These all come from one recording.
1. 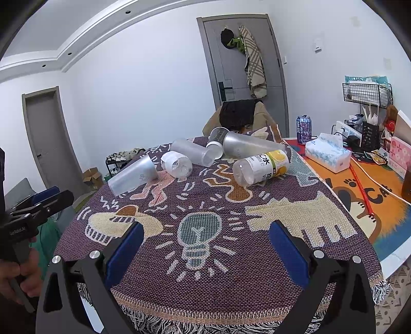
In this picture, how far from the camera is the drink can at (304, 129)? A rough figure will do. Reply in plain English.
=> Measured from the camera, the drink can at (304, 129) is 20 in away.
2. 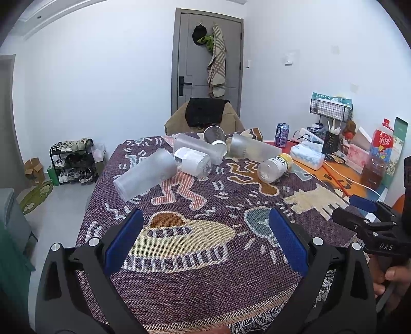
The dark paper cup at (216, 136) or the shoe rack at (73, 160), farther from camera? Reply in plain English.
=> Between the dark paper cup at (216, 136) and the shoe rack at (73, 160), the more distant from the lens is the shoe rack.
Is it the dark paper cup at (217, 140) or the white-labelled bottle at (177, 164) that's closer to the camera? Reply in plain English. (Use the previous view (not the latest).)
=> Between the dark paper cup at (217, 140) and the white-labelled bottle at (177, 164), the one more in the foreground is the white-labelled bottle.
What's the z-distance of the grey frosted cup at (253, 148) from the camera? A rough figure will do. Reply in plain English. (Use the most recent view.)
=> The grey frosted cup at (253, 148) lies at roughly 21 in from the camera.
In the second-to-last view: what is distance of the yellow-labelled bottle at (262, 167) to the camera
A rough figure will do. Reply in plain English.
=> The distance from the camera to the yellow-labelled bottle at (262, 167) is 13 in.
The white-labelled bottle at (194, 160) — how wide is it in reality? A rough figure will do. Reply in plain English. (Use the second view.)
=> From the image, the width of the white-labelled bottle at (194, 160) is estimated at 3 in.
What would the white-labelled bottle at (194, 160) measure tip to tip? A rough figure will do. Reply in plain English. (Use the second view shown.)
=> Along its longest axis, the white-labelled bottle at (194, 160) measures 5 in.
